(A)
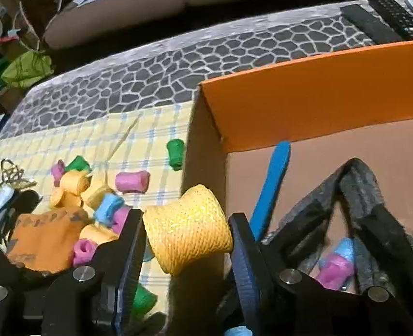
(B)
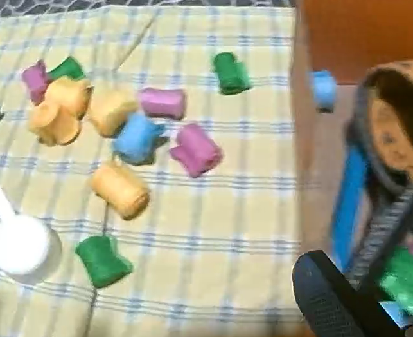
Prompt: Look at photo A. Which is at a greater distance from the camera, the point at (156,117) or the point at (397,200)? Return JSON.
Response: {"result": "point at (156,117)"}

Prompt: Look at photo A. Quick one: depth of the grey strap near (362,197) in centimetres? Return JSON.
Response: {"result_cm": 18.5}

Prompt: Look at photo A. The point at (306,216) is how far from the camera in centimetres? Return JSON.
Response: {"result_cm": 17.6}

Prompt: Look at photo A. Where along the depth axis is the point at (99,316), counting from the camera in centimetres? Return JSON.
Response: {"result_cm": 6.5}

